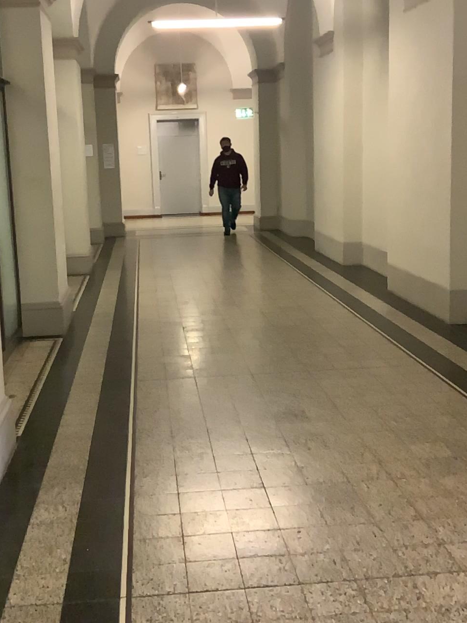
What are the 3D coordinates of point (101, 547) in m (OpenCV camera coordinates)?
(-0.52, 0.92, 3.10)

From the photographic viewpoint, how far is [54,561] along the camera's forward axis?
300cm

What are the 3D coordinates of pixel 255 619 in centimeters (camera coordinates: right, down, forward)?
(7, 102, 264)

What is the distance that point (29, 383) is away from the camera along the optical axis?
465 centimetres

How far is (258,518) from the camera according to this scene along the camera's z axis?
333cm

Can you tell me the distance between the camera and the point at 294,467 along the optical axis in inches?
151

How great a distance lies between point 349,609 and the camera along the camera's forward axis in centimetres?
269

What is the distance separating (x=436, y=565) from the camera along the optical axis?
9.65 feet

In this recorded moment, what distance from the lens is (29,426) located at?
4.42 metres

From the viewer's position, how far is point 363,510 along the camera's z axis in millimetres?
3368

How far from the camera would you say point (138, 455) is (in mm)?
3996

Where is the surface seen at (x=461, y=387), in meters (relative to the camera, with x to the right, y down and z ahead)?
(1.41, 0.46, 4.89)
